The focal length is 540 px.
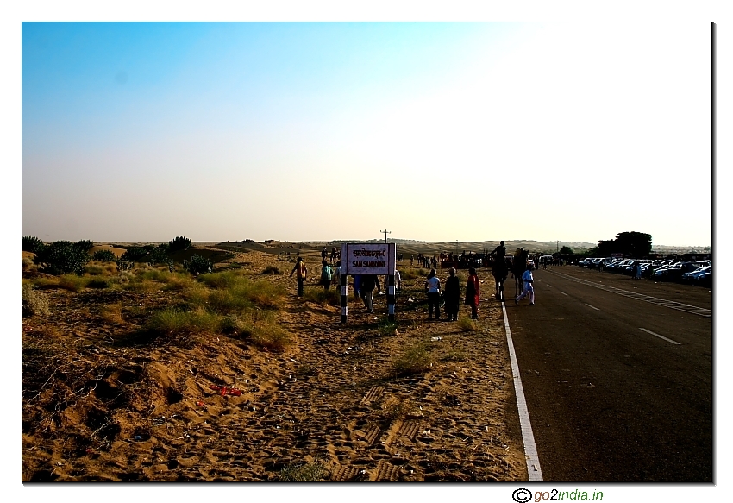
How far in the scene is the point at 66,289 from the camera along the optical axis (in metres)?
18.9

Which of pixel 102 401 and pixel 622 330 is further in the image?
pixel 622 330

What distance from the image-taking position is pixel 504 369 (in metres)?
9.52

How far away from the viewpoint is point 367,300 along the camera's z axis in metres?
17.7

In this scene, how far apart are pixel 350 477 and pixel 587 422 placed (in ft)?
10.2

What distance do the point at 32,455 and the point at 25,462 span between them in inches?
6.1

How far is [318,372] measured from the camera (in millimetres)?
9898

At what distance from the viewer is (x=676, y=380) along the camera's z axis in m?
8.40

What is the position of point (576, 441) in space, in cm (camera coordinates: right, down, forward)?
(224, 203, 577)

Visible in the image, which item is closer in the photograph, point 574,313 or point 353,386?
point 353,386

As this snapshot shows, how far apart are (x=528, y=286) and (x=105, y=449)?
18.4 meters

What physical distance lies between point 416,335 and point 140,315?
6.82 meters

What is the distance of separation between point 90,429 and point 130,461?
1.02 metres

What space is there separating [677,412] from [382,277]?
22.0 metres

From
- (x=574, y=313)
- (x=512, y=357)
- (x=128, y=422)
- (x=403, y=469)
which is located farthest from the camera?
(x=574, y=313)

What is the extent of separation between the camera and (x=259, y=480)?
5.09 metres

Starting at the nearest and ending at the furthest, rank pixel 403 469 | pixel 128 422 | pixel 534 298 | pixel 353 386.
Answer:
pixel 403 469 → pixel 128 422 → pixel 353 386 → pixel 534 298

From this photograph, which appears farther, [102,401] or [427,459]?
[102,401]

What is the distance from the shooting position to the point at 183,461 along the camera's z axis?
5613 mm

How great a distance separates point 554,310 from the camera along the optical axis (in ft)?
63.4

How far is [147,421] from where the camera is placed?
6656 mm

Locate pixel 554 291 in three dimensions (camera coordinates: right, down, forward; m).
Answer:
(10.26, 2.16, 29.45)

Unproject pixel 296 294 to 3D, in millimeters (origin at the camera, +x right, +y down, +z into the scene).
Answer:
(-2858, 1753, 21984)
